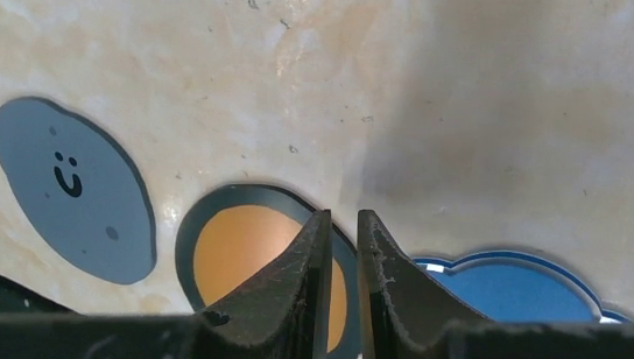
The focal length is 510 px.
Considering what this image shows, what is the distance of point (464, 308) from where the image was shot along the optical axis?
80mm

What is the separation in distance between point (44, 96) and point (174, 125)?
0.207ft

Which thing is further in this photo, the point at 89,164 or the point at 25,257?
the point at 25,257

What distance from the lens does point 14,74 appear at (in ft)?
0.668

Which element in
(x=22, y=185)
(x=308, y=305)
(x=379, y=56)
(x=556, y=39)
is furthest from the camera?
(x=22, y=185)

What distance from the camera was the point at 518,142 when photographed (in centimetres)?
12.6

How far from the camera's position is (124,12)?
16.4 centimetres

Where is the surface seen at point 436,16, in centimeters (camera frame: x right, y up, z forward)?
(3.0, 4.0, 12.0)

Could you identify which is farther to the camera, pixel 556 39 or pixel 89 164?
pixel 89 164

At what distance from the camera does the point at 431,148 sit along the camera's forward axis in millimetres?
137

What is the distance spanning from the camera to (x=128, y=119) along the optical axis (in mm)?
187

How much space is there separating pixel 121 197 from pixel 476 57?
14.9 cm

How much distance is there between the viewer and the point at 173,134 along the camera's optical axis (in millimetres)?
180

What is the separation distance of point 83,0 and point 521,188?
15.1 centimetres

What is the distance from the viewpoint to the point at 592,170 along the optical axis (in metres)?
0.120

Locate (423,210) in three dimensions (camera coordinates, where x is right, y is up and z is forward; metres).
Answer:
(0.032, -0.009, 0.148)

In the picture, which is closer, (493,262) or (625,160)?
(625,160)

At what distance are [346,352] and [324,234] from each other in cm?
8.0

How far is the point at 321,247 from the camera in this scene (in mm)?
118

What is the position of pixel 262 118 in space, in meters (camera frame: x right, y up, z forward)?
(-0.017, 0.019, 0.159)

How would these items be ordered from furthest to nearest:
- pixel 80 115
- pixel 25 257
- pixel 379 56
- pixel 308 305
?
pixel 25 257 > pixel 80 115 > pixel 379 56 > pixel 308 305

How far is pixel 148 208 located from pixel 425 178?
115 mm

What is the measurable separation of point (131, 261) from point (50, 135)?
61 mm
